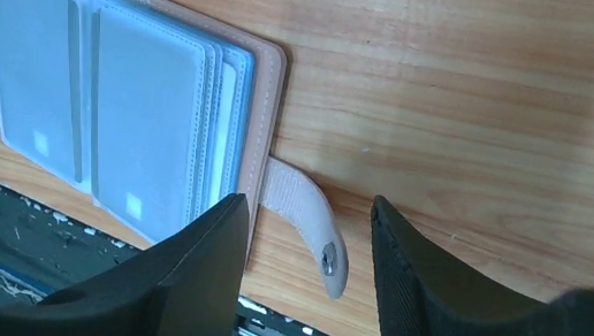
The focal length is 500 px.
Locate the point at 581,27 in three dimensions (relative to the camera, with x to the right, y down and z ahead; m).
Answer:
(0.070, -0.034, 0.115)

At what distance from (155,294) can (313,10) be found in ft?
0.34

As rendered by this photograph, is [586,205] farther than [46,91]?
No

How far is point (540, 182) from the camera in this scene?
0.442 ft

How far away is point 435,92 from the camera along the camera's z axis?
0.14 meters

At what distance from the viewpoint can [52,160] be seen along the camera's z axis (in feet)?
0.78

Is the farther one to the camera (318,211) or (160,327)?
(318,211)

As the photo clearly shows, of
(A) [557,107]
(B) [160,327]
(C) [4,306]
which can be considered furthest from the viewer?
(C) [4,306]

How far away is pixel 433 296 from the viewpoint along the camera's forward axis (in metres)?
0.07

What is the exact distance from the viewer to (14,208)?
0.975 feet

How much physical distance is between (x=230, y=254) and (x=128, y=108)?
0.10 metres

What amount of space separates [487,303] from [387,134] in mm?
87

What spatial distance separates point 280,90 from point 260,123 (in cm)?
1.5

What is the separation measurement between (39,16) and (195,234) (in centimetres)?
14.4

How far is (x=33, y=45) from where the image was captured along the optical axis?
0.693ft

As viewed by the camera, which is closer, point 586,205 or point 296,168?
point 586,205

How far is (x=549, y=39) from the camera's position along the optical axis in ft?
0.39

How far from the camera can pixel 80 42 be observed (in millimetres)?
194

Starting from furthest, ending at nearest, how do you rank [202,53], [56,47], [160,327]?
[56,47], [202,53], [160,327]

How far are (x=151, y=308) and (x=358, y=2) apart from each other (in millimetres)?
104

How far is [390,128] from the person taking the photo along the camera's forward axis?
15.2cm

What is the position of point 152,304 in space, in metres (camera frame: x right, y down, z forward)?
(-0.021, 0.020, 0.075)

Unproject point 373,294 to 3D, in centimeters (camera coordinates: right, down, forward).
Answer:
(2.8, 4.6, 18.2)
